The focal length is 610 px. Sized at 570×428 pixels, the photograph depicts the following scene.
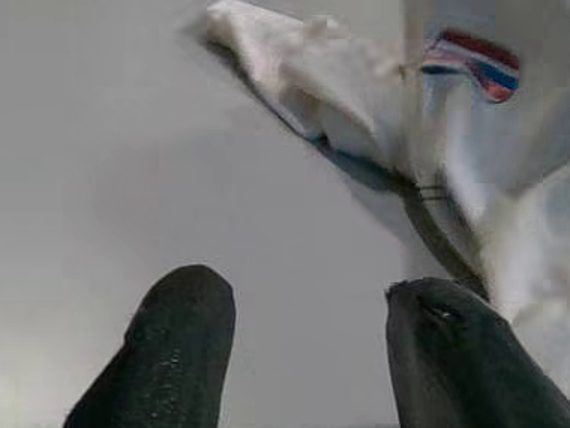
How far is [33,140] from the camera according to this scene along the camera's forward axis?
10.27 inches

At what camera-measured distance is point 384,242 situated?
0.273m

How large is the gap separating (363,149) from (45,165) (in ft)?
0.529

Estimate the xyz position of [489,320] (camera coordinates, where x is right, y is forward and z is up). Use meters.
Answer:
(0.025, 0.076, -0.013)

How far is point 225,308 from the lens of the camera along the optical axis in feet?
0.301

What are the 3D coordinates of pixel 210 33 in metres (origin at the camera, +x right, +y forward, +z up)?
(-0.046, 0.380, 0.109)

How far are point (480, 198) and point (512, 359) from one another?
9.28 inches

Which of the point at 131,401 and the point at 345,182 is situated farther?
the point at 345,182

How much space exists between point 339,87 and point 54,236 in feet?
0.605

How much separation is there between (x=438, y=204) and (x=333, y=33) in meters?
0.142

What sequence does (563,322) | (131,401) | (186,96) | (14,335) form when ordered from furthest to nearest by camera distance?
(186,96) > (563,322) > (14,335) > (131,401)

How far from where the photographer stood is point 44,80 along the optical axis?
301 millimetres

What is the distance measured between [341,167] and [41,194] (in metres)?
0.146

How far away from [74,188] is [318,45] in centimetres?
18.0

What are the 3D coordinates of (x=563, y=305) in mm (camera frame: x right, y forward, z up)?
(113, 250, -38)

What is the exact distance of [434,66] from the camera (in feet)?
1.014

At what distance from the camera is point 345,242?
0.873ft

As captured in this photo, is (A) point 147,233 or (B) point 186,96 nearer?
(A) point 147,233

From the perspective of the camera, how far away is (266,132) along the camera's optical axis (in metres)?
0.316

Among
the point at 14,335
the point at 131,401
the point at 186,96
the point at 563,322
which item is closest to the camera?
the point at 131,401

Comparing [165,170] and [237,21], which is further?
[237,21]

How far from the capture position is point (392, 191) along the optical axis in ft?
1.015

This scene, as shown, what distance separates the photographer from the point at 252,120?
1.051 ft
